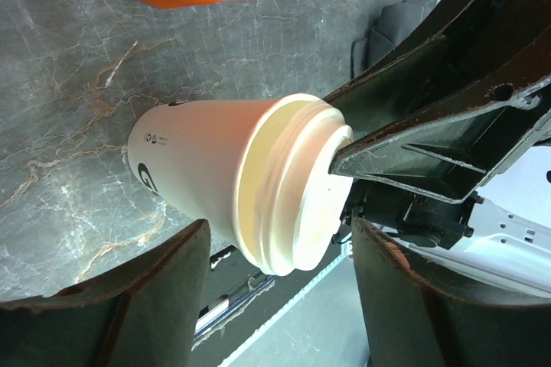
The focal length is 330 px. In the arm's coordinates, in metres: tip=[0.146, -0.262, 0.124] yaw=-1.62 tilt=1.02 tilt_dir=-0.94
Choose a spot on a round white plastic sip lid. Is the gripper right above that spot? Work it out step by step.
Round white plastic sip lid: at (301, 195)
Where the gripper would land: (279, 225)
Error right in the picture ≈ 0.000 m
Error up in the picture ≈ 0.017 m
Picture right, in the arm's axes = (cos(yaw), sin(yaw)) = (cos(-1.62), sin(-1.62)) = (-0.049, -0.999)
Picture up, in the arm's axes = (-sin(yaw), cos(yaw)) = (0.999, -0.049)
Move = error right × picture right + error up × picture up = 0.000 × (-0.049, -0.999) + 0.017 × (0.999, -0.049) = (0.017, -0.001) m
Target = tip + move = (0.146, -0.262) + (0.017, -0.001) = (0.163, -0.263) m
Length of the move = √(0.017² + (-0.001)²) = 0.017 m
Lined up (within 0.02 m)? 0.017 < 0.02, so yes
